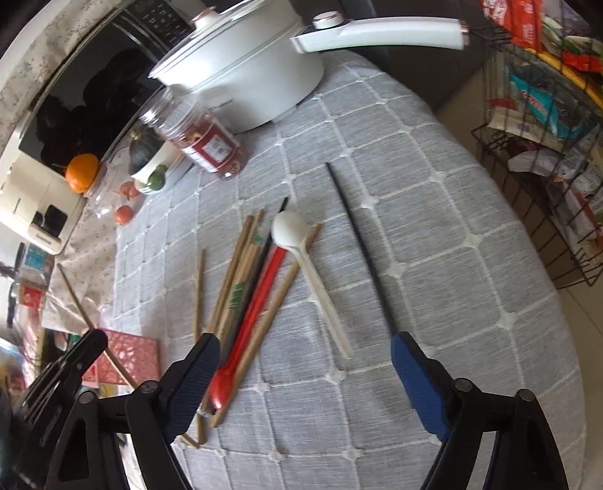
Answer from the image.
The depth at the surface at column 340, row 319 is 7.6 inches.
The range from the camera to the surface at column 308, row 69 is 11.2 inches.
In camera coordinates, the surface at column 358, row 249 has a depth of 8.2 inches.
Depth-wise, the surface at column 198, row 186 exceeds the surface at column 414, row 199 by 5.9 inches.
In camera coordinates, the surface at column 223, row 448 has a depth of 7.2 inches.
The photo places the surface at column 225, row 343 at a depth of 8.8 inches.
